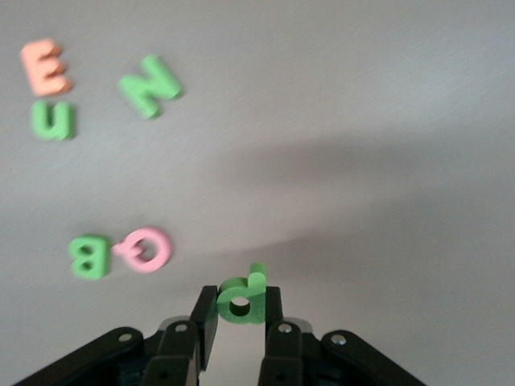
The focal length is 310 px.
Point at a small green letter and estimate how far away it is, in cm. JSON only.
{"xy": [251, 289], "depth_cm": 15.2}
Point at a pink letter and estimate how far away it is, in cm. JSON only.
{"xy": [127, 248], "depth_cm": 22.1}
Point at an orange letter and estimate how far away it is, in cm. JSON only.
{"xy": [43, 67], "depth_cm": 20.1}
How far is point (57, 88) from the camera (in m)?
0.206
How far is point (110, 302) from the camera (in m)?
0.235
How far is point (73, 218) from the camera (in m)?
0.224
